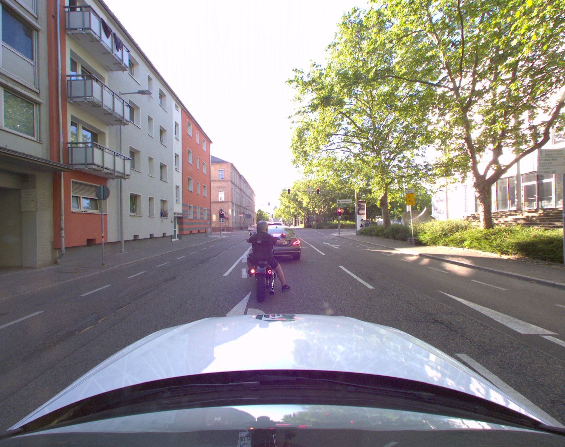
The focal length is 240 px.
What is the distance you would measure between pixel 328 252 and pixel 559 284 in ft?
24.9

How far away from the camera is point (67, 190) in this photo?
9.57 meters

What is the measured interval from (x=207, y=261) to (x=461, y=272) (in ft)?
30.1

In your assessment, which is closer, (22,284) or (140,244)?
(22,284)

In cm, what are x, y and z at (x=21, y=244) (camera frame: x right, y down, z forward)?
(-975, 76, 864)

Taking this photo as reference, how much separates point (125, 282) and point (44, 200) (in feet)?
18.5

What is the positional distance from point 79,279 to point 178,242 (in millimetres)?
13499

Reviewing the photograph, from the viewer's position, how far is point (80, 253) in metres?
10.4

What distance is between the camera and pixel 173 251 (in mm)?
14443

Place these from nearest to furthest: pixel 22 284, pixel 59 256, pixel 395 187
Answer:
pixel 22 284 < pixel 59 256 < pixel 395 187

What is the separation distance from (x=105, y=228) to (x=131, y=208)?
3257mm

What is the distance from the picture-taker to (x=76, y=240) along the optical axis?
997 centimetres

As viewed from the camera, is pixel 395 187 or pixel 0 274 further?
pixel 395 187

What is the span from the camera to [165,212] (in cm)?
1864

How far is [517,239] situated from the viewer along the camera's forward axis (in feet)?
31.2

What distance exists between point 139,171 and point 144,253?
5370 millimetres

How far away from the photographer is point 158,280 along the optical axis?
22.8 feet

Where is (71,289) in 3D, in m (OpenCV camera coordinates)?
(-5.56, 1.69, 6.16)

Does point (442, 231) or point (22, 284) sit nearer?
point (22, 284)

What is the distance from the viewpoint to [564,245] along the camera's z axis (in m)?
8.06

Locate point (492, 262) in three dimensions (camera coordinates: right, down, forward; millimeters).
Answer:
(7298, 1331, 8814)

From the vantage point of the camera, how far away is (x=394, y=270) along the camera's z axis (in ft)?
25.9

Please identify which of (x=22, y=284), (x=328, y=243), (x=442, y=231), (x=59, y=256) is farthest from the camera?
(x=328, y=243)
